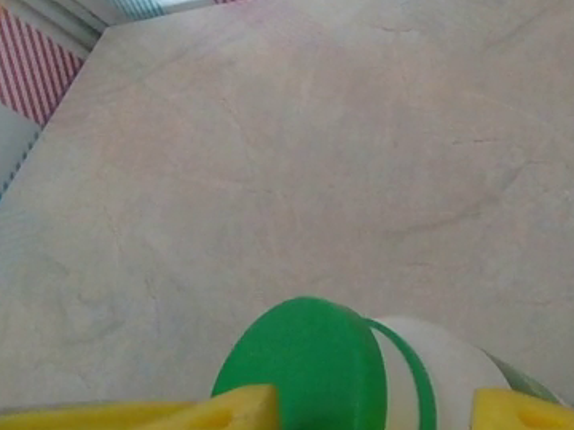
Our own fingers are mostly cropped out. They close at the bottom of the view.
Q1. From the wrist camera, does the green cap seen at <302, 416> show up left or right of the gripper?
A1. left

